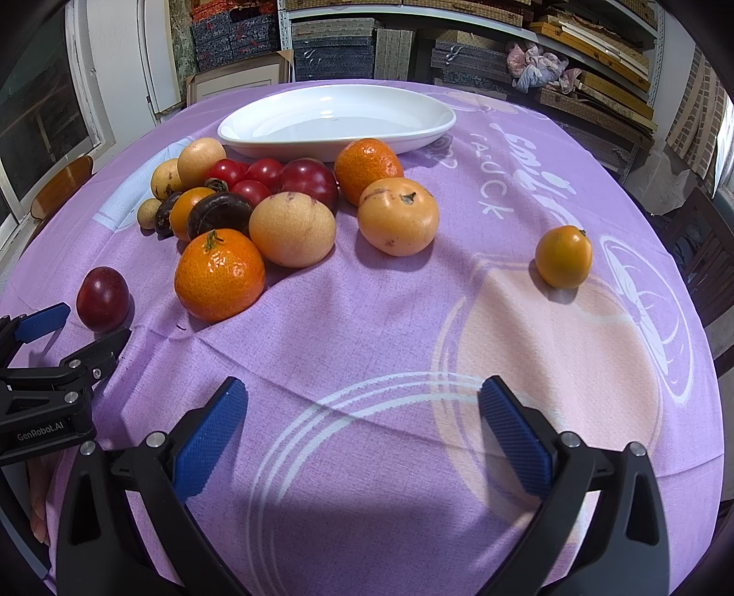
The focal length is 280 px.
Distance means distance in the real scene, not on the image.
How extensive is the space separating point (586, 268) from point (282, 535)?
20.1 centimetres

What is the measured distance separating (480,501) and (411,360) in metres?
0.071

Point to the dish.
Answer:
(430,126)

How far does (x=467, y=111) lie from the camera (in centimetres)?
35.9

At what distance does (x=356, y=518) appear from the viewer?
0.084 meters

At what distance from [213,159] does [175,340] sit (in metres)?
0.135

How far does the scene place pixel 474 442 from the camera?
10.0 cm

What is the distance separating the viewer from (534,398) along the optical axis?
0.104 metres

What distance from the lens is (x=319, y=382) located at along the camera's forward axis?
0.116 metres

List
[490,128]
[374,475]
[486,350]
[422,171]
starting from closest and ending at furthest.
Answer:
[374,475] < [486,350] < [422,171] < [490,128]

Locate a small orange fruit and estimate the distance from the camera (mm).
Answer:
(562, 256), 127 mm

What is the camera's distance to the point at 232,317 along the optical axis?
12.3cm

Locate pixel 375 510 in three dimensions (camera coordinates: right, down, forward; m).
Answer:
(0.005, 0.079, 0.086)

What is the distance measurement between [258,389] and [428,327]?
83 millimetres

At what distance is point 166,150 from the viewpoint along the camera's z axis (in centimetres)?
23.9

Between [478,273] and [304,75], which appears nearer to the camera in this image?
[478,273]

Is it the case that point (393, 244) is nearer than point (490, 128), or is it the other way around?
point (393, 244)

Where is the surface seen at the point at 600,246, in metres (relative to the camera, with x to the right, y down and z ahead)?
(0.208, -0.049, 0.177)

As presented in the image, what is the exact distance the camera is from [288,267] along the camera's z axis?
0.456 ft
